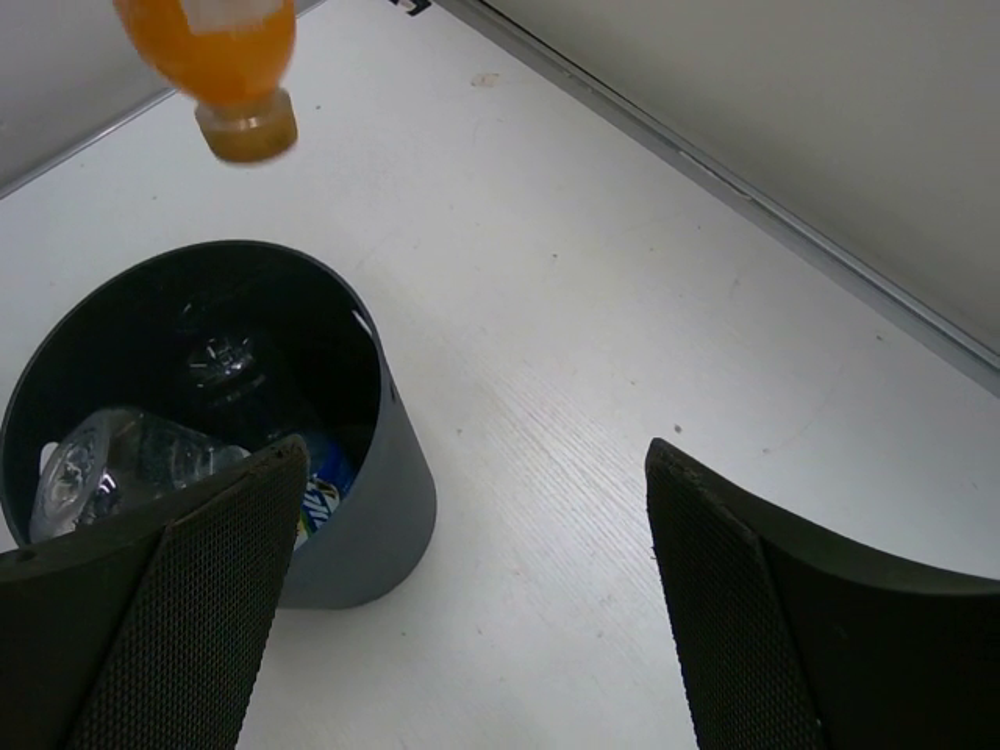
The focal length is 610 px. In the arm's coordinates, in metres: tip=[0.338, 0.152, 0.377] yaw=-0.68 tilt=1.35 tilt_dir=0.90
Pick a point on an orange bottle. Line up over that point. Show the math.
Orange bottle: at (224, 50)
Going straight down, the gripper lands at: (522, 612)
Error right in the image: about -0.099 m
Error up in the image: about 0.164 m
Image right, in the arm's axes = (cos(yaw), sin(yaw)) = (cos(-0.68), sin(-0.68)) = (0.778, -0.629)
Image up, in the arm's axes = (-sin(yaw), cos(yaw)) = (0.629, 0.778)
Move = error right * image right + error up * image up = -0.099 * (0.778, -0.629) + 0.164 * (0.629, 0.778) = (0.026, 0.190) m
New position = tip + move = (0.338, 0.152) + (0.026, 0.190) = (0.364, 0.342) m
Distance to move = sqrt(0.026^2 + 0.190^2) = 0.192 m
Lined up already (within 0.02 m)? 0.192 >= 0.02, so no
